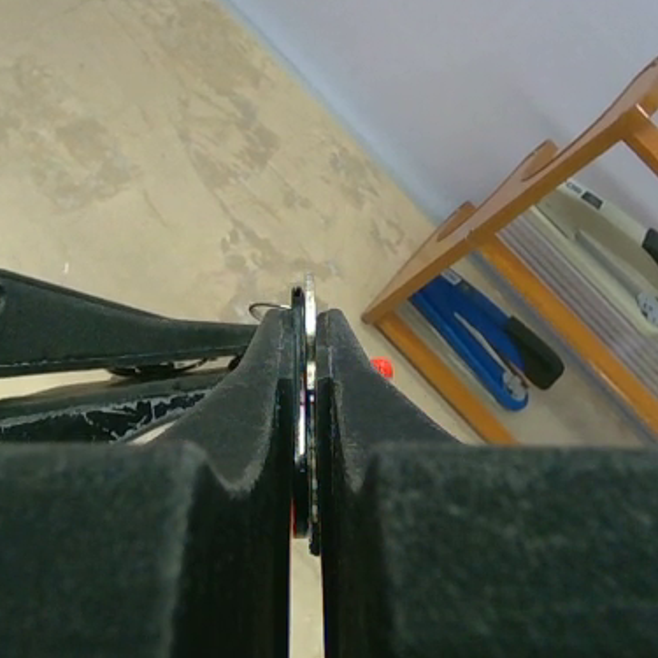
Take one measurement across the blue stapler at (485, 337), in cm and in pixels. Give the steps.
Physical size ≈ 5.8 cm
Edge pixels: (462, 361), (508, 315)
Size in the image = √((508 − 462)² + (361 − 315)²) = 65 px
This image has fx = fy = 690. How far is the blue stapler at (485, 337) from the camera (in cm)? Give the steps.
Depth = focal length × physical size / size in the image = 690 × 5.8 / 65 = 61.6 cm
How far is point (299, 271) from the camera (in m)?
0.60
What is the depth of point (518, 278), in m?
0.49
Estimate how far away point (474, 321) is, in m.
0.61
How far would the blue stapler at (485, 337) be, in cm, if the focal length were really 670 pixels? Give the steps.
Depth = focal length × physical size / size in the image = 670 × 5.8 / 65 = 59.8 cm
